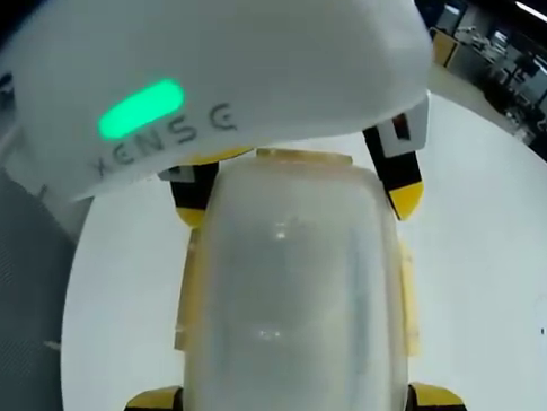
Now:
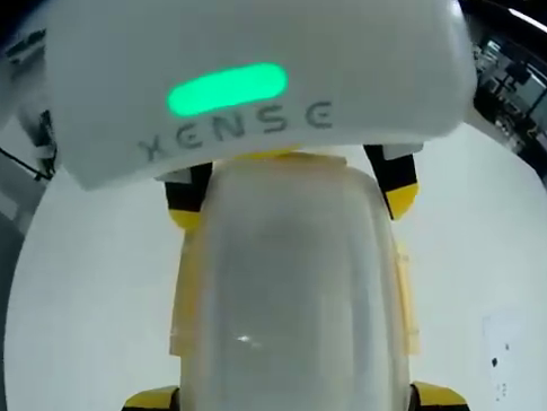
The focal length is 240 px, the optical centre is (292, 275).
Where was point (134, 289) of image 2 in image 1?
hidden
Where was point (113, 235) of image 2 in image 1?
hidden
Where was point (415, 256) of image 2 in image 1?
[490, 249]
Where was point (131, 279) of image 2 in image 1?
hidden
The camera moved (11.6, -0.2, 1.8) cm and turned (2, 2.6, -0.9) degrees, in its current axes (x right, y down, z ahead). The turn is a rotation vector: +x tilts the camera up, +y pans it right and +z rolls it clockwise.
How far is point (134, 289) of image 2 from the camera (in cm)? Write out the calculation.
Same point in image 1: hidden, so can't triangulate
Estimated depth ~ 17.1 cm
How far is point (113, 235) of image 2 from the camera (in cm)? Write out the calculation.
Same point in image 1: hidden, so can't triangulate
Estimated depth ~ 18.4 cm
